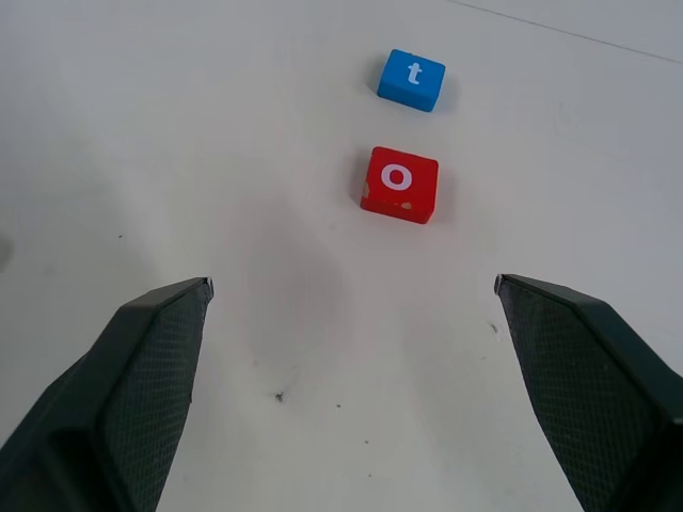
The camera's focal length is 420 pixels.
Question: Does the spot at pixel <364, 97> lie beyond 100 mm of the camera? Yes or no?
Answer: yes

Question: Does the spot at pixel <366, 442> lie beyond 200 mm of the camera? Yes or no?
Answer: no

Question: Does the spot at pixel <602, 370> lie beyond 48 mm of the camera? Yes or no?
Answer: yes

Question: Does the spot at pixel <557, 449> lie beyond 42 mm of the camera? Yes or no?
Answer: yes

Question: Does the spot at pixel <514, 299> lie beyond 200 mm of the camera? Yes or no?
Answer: no

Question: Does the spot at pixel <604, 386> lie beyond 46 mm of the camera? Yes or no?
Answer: yes

